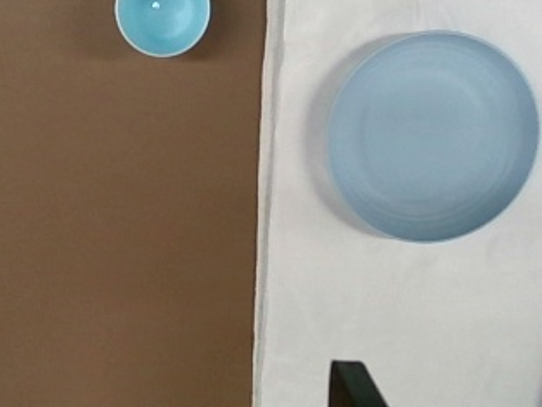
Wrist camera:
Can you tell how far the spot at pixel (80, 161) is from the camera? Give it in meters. That's 0.632m.
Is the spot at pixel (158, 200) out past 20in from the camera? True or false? True.
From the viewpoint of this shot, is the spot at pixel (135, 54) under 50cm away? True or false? False.
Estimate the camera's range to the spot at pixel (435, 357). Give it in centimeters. The spot at pixel (435, 357) sits about 72.6cm away.
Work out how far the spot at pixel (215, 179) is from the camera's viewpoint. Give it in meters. Estimated at 0.653m.
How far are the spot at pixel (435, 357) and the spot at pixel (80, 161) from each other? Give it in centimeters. ~40.9cm
